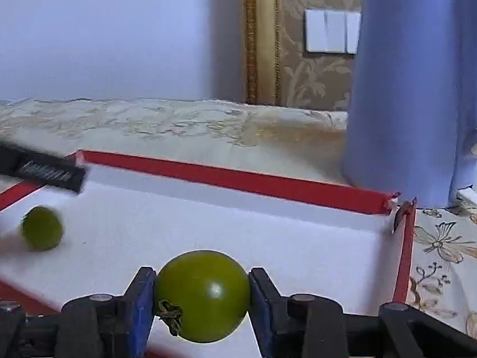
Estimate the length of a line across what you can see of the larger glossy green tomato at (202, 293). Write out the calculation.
Actual span ≈ 2.9 cm
Endpoints: (202, 250), (202, 344)
Span in pixels = 344 − 250 = 94 px
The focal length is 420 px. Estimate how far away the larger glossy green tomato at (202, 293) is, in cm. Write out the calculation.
Depth = focal length × actual span / span in pixels = 420 × 2.9 / 94 = 13.0 cm
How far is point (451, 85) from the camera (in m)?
0.309
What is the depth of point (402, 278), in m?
0.228
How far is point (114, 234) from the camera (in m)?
0.338
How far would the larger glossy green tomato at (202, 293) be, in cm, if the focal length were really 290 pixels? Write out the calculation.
Depth = focal length × actual span / span in pixels = 290 × 2.9 / 94 = 8.9 cm
